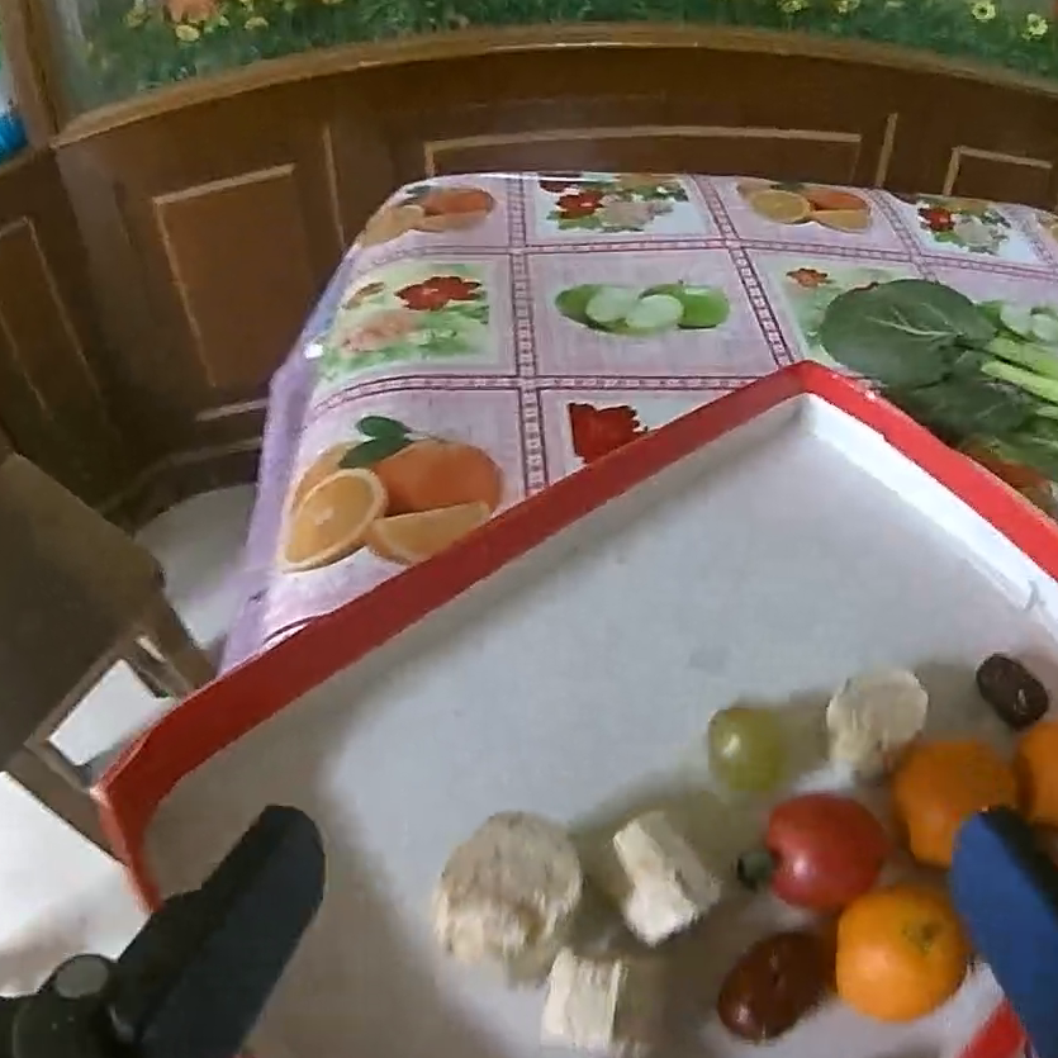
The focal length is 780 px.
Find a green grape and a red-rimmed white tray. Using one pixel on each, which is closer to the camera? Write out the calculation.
Green grape: at (749, 754), depth ≈ 20.5 cm
Red-rimmed white tray: at (791, 536), depth ≈ 27.8 cm
Compare the depths: 20.5 < 27.8
Closer: green grape
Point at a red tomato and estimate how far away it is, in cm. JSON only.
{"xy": [826, 845], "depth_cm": 17.9}
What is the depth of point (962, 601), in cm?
26.8
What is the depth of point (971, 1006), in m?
0.176
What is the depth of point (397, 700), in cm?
22.1
